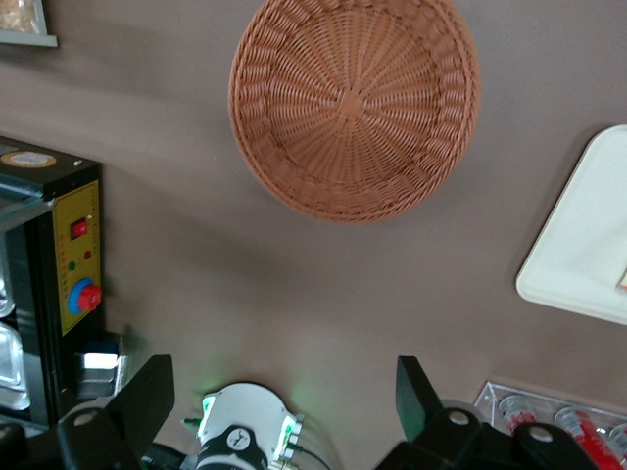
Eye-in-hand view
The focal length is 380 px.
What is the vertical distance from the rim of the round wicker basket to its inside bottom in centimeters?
Approximately 4.6 cm.

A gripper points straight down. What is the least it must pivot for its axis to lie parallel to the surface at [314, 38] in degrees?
Approximately 89 deg.

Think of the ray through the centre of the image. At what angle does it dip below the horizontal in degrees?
Approximately 64 deg.

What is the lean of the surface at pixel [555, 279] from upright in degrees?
Approximately 89 deg.

